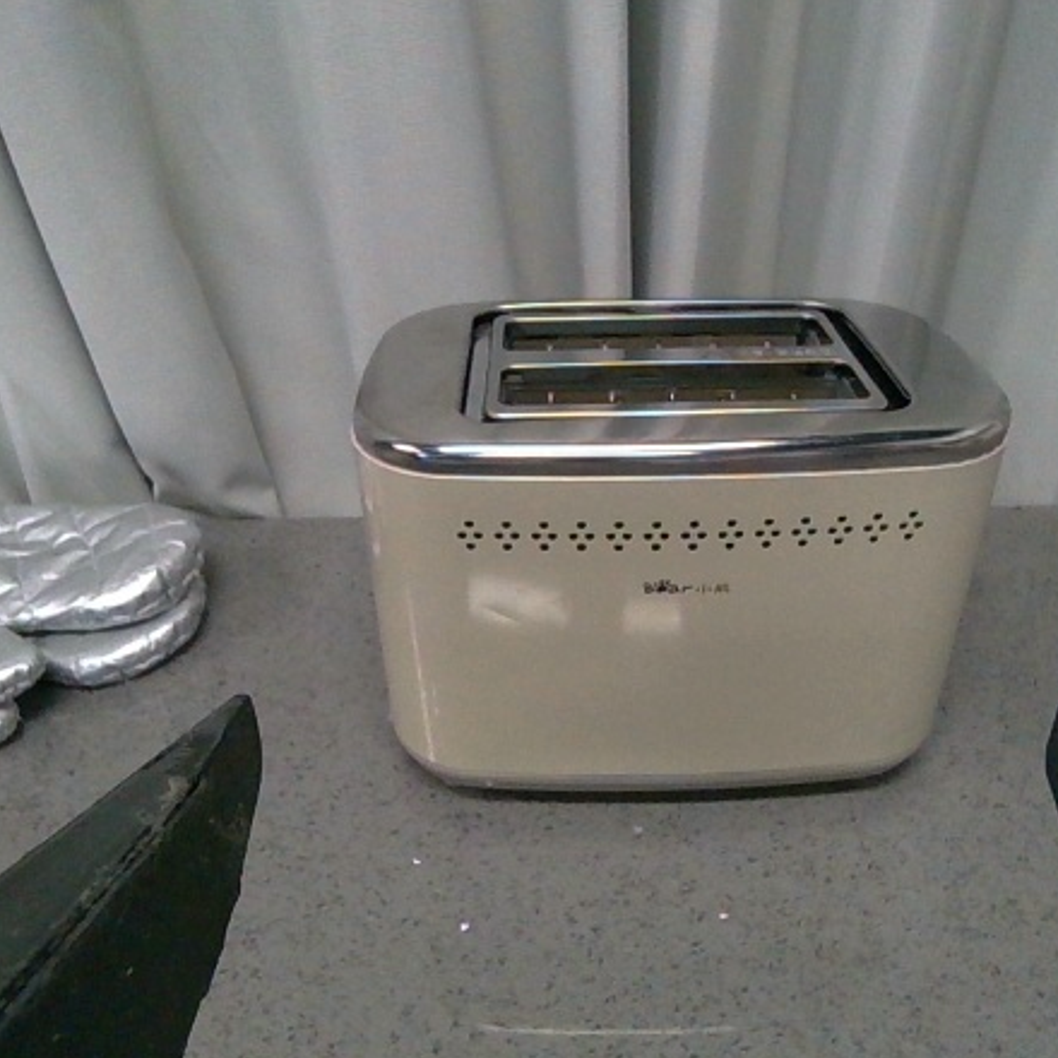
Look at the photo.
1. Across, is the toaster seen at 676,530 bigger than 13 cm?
yes
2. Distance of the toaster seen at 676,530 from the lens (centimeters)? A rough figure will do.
34 cm
